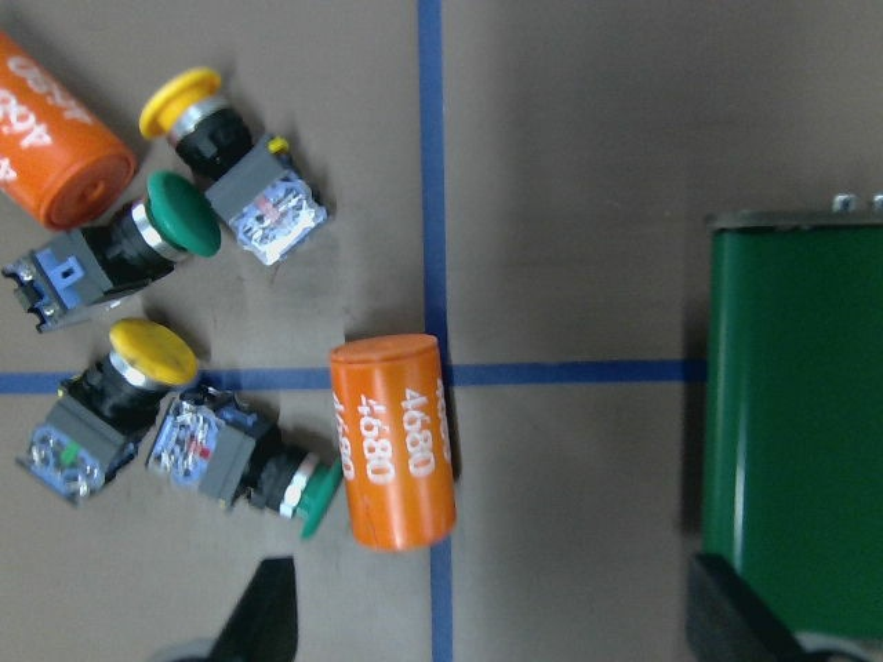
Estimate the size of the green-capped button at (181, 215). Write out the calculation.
Physical size ~ 3.6 cm
Edges: (148, 182), (217, 251)
Size in pixels = sqrt((217 - 148)**2 + (251 - 182)**2) = 98 px
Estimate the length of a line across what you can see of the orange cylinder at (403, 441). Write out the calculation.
Physical size ~ 4.4 cm
Edges: (341, 449), (447, 436)
Size in pixels = sqrt((447 - 341)**2 + (449 - 436)**2) = 107 px
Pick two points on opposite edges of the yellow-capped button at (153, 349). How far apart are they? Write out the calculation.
Physical size ~ 3.7 cm
Edges: (114, 324), (193, 376)
Size in pixels = sqrt((193 - 114)**2 + (376 - 324)**2) = 95 px
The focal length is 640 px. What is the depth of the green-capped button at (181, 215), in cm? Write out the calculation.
Depth = focal length * physical size / size in pixels = 640 * 3.6 / 98 = 23.5 cm
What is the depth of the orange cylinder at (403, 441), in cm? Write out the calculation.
Depth = focal length * physical size / size in pixels = 640 * 4.4 / 107 = 26.3 cm
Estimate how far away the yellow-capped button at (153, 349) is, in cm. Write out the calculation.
Depth = focal length * physical size / size in pixels = 640 * 3.7 / 95 = 24.9 cm
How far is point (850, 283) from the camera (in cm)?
21.3
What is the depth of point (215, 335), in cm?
28.9
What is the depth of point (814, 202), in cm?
28.0
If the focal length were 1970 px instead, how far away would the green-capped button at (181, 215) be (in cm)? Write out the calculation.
Depth = focal length * physical size / size in pixels = 1970 * 3.6 / 98 = 72.4 cm
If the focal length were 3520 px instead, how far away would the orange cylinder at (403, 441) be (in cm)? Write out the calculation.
Depth = focal length * physical size / size in pixels = 3520 * 4.4 / 107 = 144.7 cm
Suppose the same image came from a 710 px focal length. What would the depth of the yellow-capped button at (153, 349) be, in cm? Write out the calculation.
Depth = focal length * physical size / size in pixels = 710 * 3.7 / 95 = 27.7 cm
